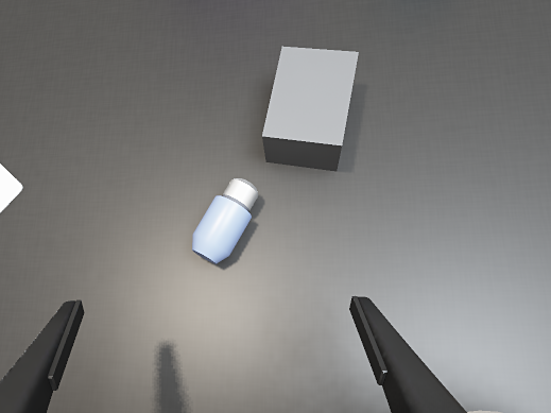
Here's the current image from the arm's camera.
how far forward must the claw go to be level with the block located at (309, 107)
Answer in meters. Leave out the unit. 0.093
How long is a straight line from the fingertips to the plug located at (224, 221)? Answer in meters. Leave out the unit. 0.062
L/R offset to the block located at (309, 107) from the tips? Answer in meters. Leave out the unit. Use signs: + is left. -0.045
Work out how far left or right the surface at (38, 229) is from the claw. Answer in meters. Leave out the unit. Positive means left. 0.102
